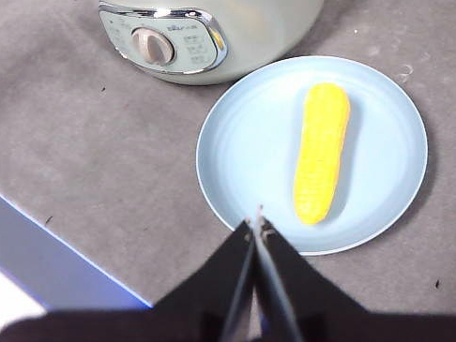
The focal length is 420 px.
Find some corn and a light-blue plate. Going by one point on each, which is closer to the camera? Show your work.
Corn: pixel (326, 111), depth ≈ 36.5 cm
Light-blue plate: pixel (250, 139), depth ≈ 40.5 cm
Compare the depths: 36.5 < 40.5
Closer: corn
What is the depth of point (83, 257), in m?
0.380
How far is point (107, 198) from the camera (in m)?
0.406
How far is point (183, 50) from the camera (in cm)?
37.7
